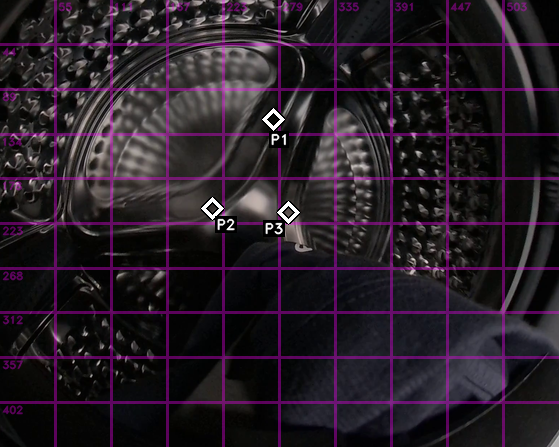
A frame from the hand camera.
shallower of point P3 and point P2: Point P2.
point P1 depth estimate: 19.5 cm.
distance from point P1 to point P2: 12.0 cm.
